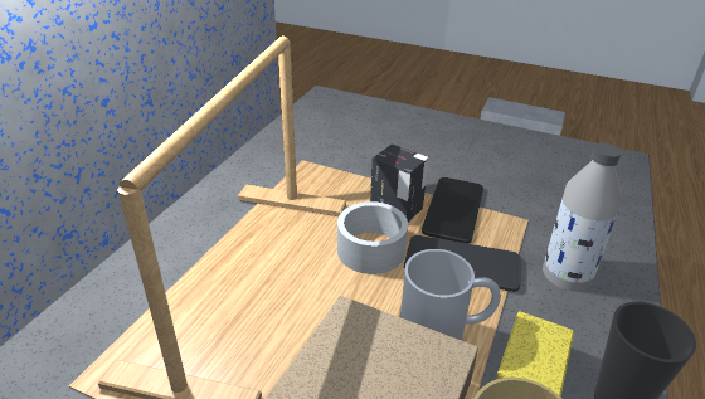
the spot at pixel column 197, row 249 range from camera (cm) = 74.3
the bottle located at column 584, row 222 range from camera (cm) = 62.7
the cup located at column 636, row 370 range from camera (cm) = 48.7
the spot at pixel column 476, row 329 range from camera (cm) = 63.4
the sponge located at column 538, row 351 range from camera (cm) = 56.8
